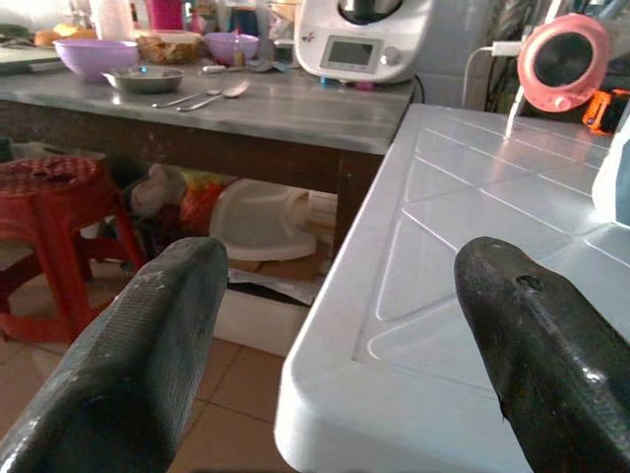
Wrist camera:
Operator: depth of pixel (x=364, y=282)
Give it in cm. Return JSON.
Robot: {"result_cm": 22.8}
Operator: By what amount is pixel (x=400, y=355) deeper than pixel (x=521, y=427) in cm? Return JSON.
Robot: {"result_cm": 10.8}
Operator: Pixel (x=245, y=76) vs pixel (x=580, y=187): is the first one nearer the camera? Return JSON.
Robot: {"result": false}
Operator: Ranking pixel (x=272, y=275) and pixel (x=302, y=203) by distance from the camera, which comes out farther? Return JSON.
Robot: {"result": "pixel (x=302, y=203)"}
Operator: What distance is there between pixel (x=364, y=282) and pixel (x=245, y=76) in cm? Return JSON.
Robot: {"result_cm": 76.0}
Operator: I'd like to know the distance between pixel (x=580, y=187) and pixel (x=272, y=275). Give it in cm. Return JSON.
Robot: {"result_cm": 70.2}
